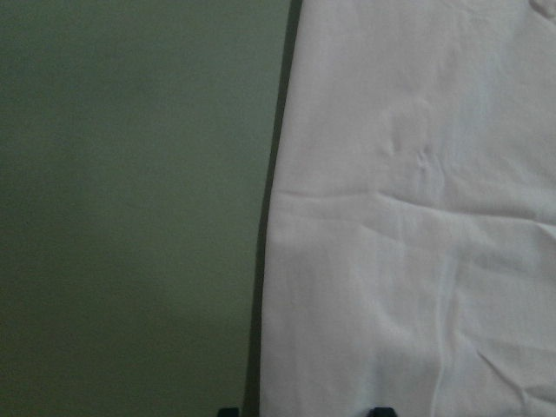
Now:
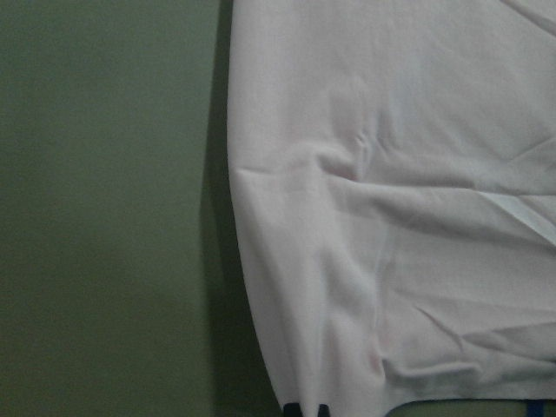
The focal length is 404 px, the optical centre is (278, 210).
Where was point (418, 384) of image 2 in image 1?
out of view
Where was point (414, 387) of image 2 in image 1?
out of view
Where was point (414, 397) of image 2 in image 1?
out of view
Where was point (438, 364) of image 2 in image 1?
out of view
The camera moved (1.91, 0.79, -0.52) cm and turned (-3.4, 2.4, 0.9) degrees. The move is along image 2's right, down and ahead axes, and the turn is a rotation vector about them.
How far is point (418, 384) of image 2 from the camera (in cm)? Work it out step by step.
Same point in image 1: out of view, so can't triangulate
Estimated depth: about 19.5 cm
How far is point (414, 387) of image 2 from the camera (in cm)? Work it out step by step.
Same point in image 1: out of view, so can't triangulate
Estimated depth: about 19.5 cm
